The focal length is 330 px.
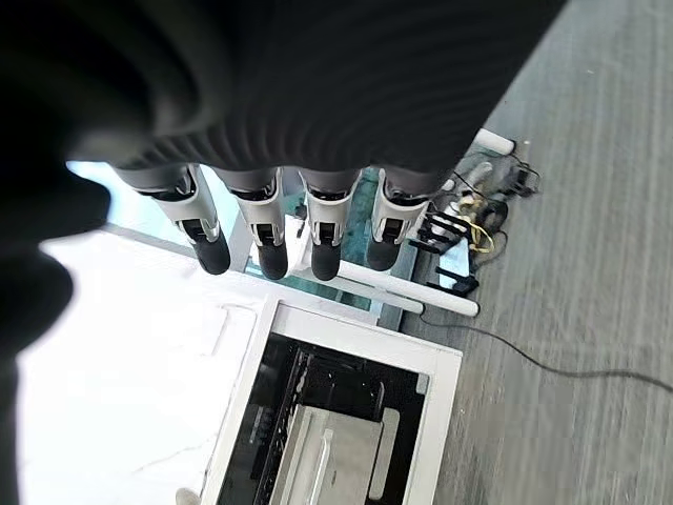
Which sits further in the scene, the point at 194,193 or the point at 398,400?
the point at 398,400

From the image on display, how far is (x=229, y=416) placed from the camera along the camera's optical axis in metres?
0.971

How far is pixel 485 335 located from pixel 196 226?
3.838 feet

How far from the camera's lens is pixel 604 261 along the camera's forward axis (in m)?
0.801

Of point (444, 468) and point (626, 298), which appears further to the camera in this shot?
point (444, 468)

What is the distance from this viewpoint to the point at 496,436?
94.4 cm

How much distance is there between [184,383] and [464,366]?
1.129m

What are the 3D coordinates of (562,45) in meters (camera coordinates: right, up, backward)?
(0.841, 0.777, -1.142)

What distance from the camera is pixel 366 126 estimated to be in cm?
6.5

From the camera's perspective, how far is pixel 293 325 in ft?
3.497

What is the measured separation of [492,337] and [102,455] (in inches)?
60.86

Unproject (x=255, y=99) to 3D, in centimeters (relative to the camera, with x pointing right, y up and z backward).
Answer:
(-1.2, 3.1, -6.0)

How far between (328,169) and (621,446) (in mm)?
910

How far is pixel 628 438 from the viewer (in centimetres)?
64.7

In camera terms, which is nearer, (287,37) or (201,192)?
(287,37)

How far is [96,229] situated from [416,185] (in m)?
0.084

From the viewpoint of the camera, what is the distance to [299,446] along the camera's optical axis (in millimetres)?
817

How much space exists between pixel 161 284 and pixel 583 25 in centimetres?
181.7

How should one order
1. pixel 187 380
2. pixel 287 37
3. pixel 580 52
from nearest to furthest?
pixel 287 37 < pixel 580 52 < pixel 187 380

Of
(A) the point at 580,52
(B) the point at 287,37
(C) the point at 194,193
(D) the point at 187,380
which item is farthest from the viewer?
(D) the point at 187,380

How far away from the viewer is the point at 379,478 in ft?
3.506

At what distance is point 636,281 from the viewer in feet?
2.356

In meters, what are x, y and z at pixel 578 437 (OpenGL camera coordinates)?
(0.576, -0.372, -0.736)
